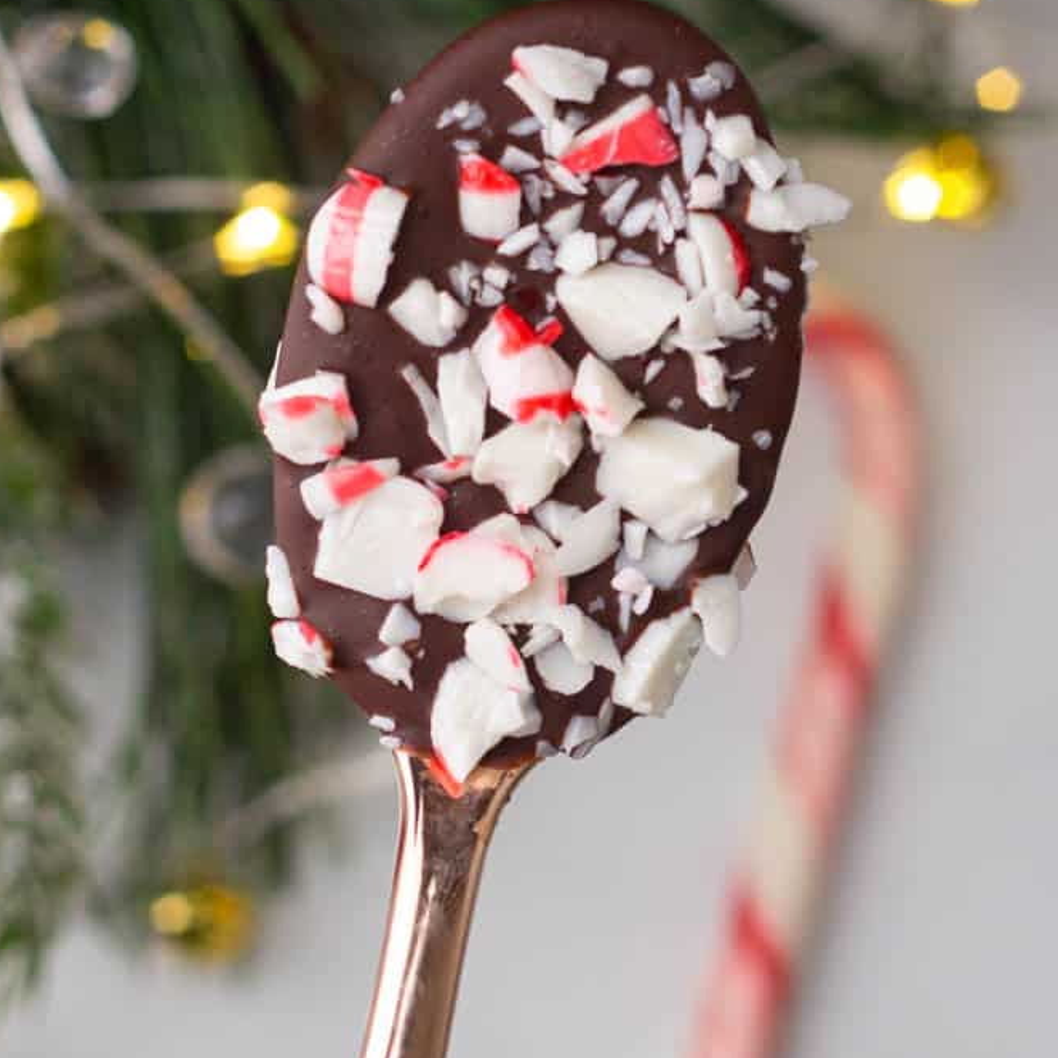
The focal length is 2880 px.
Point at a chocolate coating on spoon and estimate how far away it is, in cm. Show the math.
Location: (569, 325)
Opposite edges: (453, 775), (637, 4)
Size in the image = sqrt((637 - 453)^2 + (775 - 4)^2) = 793 px
Physical size ≈ 5.5 cm
Distance = focal length * physical size / size in the image = 2880 * 5.5 / 793 = 20.0 cm
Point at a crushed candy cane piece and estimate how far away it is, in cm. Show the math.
Location: (671, 476)
Opposite edges: (599, 458), (743, 495)
Size in the image = sqrt((743 - 599)^2 + (495 - 458)^2) = 149 px
Physical size ≈ 1.0 cm
Distance = focal length * physical size / size in the image = 2880 * 1.0 / 149 = 19.3 cm
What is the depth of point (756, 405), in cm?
20.1
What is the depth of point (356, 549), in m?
0.20
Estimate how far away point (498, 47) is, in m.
0.20
